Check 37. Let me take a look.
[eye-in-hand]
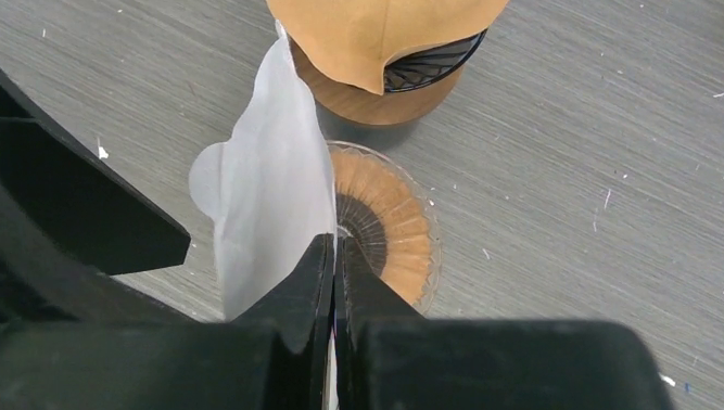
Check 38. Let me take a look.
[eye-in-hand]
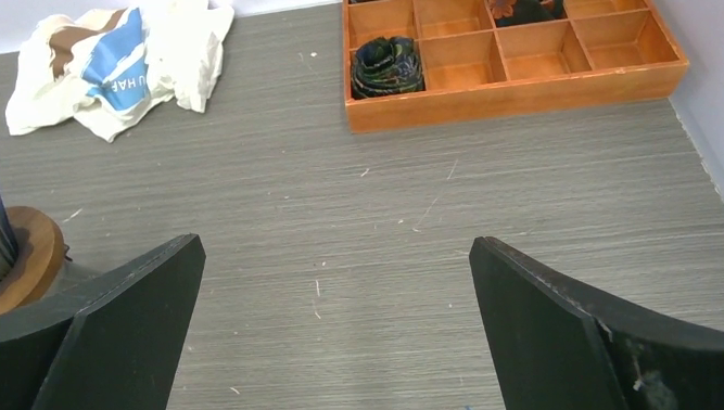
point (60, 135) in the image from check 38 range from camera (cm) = 60
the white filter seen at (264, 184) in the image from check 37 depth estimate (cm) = 15
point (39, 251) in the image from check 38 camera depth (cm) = 33
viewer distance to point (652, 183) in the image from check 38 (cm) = 46
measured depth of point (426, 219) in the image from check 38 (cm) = 47
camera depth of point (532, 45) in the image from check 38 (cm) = 54
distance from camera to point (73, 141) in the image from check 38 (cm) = 59
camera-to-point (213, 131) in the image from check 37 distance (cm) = 40
